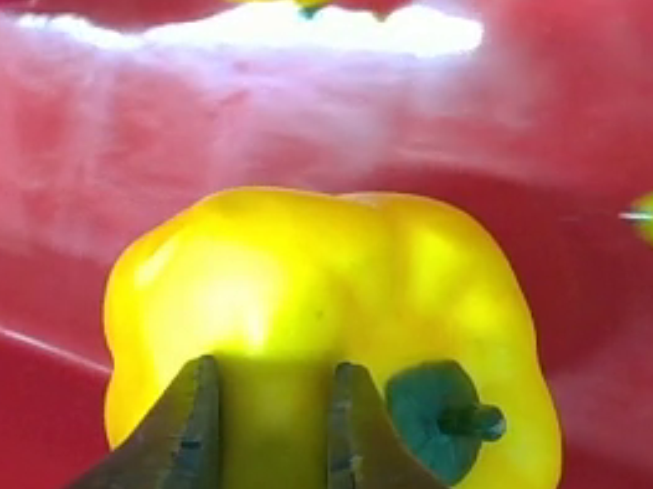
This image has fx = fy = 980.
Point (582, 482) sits 22.9 cm from the camera.
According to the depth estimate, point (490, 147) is 21.9 cm from the camera.
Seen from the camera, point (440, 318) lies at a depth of 16.6 cm.
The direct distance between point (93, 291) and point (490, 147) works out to 10.9 cm.
